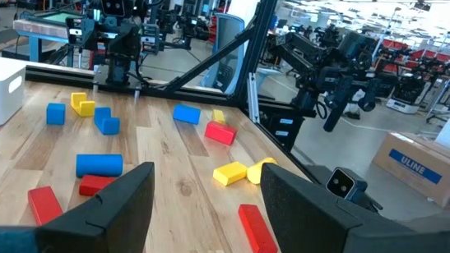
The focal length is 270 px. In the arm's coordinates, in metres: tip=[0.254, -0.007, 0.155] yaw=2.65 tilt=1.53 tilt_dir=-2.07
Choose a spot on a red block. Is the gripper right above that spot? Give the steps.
Red block: pixel (264, 247)
Where the gripper would land: below the picture
Gap right in the picture ≈ 0.110 m
Gap up in the picture ≈ 0.136 m
Picture right, in the arm's axes = (cos(yaw), sin(yaw)) = (cos(2.65), sin(2.65)) = (-0.882, 0.472)
Picture up, in the arm's axes = (-sin(yaw), cos(yaw)) = (-0.472, -0.882)
Move = gap right · picture right + gap up · picture up = 0.110 · (-0.882, 0.472) + 0.136 · (-0.472, -0.882) = (-0.161, -0.068) m
Goal = tip + move = (0.254, -0.007) + (-0.161, -0.068) = (0.093, -0.075) m
Distance to move = √((-0.161)² + (-0.068)²) = 0.175 m
Lined up (within 0.02 m)? 0.175 ≥ 0.02, so no
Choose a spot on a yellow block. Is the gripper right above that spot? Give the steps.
Yellow block: pixel (231, 172)
Where the gripper would land: below the picture
Gap right in the picture ≈ 0.090 m
Gap up in the picture ≈ 0.283 m
Picture right, in the arm's axes = (cos(yaw), sin(yaw)) = (cos(2.65), sin(2.65)) = (-0.882, 0.472)
Picture up, in the arm's axes = (-sin(yaw), cos(yaw)) = (-0.472, -0.882)
Move = gap right · picture right + gap up · picture up = 0.090 · (-0.882, 0.472) + 0.283 · (-0.472, -0.882) = (-0.213, -0.207) m
Goal = tip + move = (0.254, -0.007) + (-0.213, -0.207) = (0.041, -0.214) m
Distance to move = √((-0.213)² + (-0.207)²) = 0.297 m
Lined up (within 0.02 m)? 0.297 ≥ 0.02, so no
